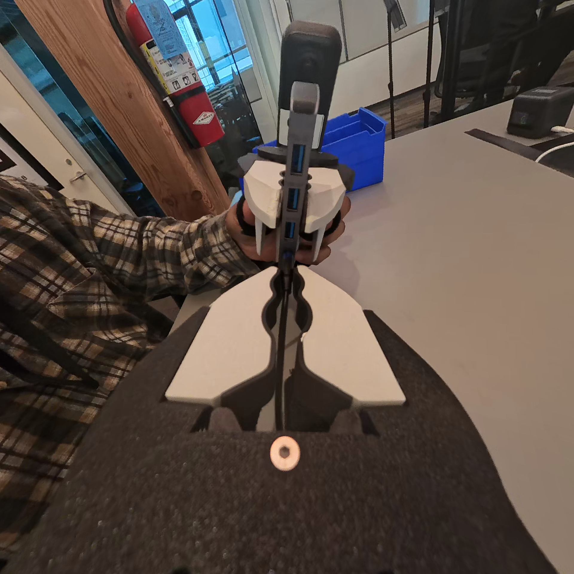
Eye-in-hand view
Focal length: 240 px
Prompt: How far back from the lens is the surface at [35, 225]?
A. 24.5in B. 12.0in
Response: B

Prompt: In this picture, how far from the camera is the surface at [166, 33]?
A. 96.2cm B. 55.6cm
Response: B

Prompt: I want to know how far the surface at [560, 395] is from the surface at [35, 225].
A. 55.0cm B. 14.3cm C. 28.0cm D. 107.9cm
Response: A

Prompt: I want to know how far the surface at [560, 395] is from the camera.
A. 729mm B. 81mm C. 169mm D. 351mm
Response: C

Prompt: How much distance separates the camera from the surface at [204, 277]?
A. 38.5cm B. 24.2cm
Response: A

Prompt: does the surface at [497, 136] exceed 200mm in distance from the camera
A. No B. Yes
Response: B

